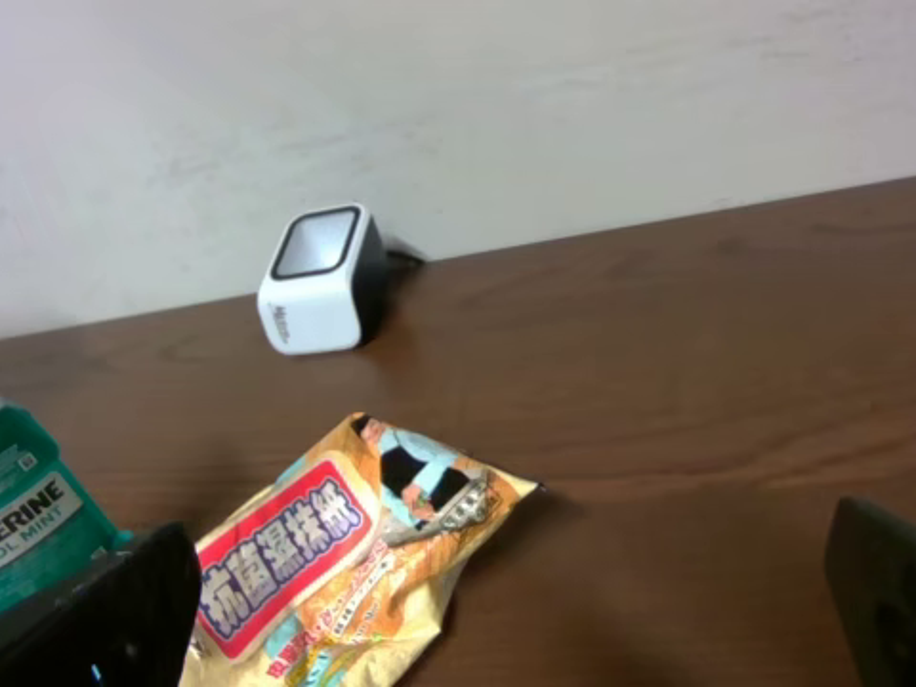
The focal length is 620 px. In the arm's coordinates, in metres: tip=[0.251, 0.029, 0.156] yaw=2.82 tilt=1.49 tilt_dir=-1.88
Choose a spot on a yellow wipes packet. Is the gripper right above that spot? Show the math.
Yellow wipes packet: pixel (333, 560)
Spot straight below the gripper: below the picture
Offset right in the picture ≈ -0.101 m
Offset up in the picture ≈ 0.118 m
Picture right, in the arm's axes = (cos(yaw), sin(yaw)) = (cos(2.82), sin(2.82)) = (-0.949, 0.316)
Picture up, in the arm's axes = (-sin(yaw), cos(yaw)) = (-0.316, -0.949)
Move = offset right · picture right + offset up · picture up = -0.101 · (-0.949, 0.316) + 0.118 · (-0.316, -0.949) = (0.059, -0.144) m
Goal = tip + move = (0.251, 0.029) + (0.059, -0.144) = (0.310, -0.115) m
Length of the move = √(0.059² + (-0.144)²) = 0.156 m
Lined up (within 0.02 m)? 0.156 ≥ 0.02, so no
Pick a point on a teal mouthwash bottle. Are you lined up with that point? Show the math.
Teal mouthwash bottle: pixel (0, 525)
Spot straight below the gripper: below the picture
Offset right in the picture ≈ -0.239 m
Offset up in the picture ≈ 0.126 m
Picture right, in the arm's axes = (cos(yaw), sin(yaw)) = (cos(2.82), sin(2.82)) = (-0.949, 0.316)
Picture up, in the arm's axes = (-sin(yaw), cos(yaw)) = (-0.316, -0.949)
Move = offset right · picture right + offset up · picture up = -0.239 · (-0.949, 0.316) + 0.126 · (-0.316, -0.949) = (0.187, -0.195) m
Goal = tip + move = (0.251, 0.029) + (0.187, -0.195) = (0.438, -0.166) m
Length of the move = √(0.187² + (-0.195)²) = 0.270 m
Lined up (within 0.02 m)? 0.270 ≥ 0.02, so no
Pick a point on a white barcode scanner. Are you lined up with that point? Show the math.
White barcode scanner: pixel (327, 273)
Spot straight below the gripper: below the picture
Offset right in the picture ≈ -0.166 m
Offset up in the picture ≈ 0.399 m
Picture right, in the arm's axes = (cos(yaw), sin(yaw)) = (cos(2.82), sin(2.82)) = (-0.949, 0.316)
Picture up, in the arm's axes = (-sin(yaw), cos(yaw)) = (-0.316, -0.949)
Move = offset right · picture right + offset up · picture up = -0.166 · (-0.949, 0.316) + 0.399 · (-0.316, -0.949) = (0.031, -0.431) m
Goal = tip + move = (0.251, 0.029) + (0.031, -0.431) = (0.282, -0.402) m
Length of the move = √(0.031² + (-0.431)²) = 0.432 m
Lined up (within 0.02 m)? 0.432 ≥ 0.02, so no
